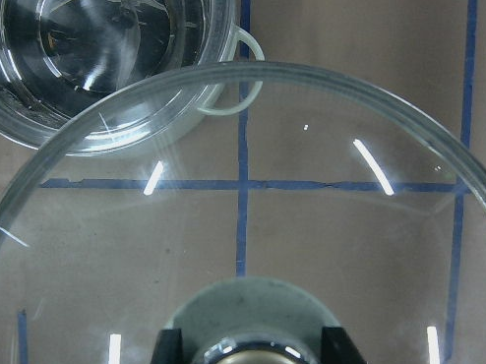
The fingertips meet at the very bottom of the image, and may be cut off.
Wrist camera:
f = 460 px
By how much should the gripper move forward to bring its tips level with the lid located at (332, 192)? -> 13.3 in
In the image from the wrist camera, what shift lines the gripper up on the lid located at (332, 192)? -> right by 4.4 in, then up by 0.6 in
What's the spacing between the jaw tips and the pot handle located at (245, 37)? -> 10.6 in
